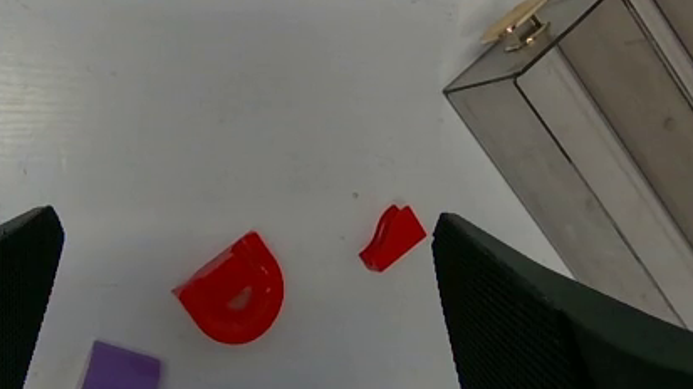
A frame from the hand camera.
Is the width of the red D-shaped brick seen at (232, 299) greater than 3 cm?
Yes.
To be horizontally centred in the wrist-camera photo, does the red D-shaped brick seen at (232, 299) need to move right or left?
Right.
